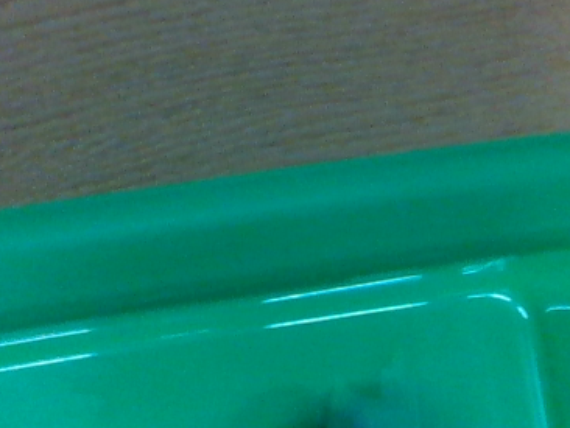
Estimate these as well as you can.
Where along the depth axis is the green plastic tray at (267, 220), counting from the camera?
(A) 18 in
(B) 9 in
B
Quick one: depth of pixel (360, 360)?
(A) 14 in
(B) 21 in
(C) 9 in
C
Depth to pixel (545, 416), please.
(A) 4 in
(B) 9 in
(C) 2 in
B
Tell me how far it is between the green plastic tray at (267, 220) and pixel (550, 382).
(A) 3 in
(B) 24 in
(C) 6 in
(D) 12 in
A
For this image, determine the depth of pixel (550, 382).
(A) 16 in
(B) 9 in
B
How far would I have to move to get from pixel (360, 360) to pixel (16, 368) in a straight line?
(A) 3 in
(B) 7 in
A
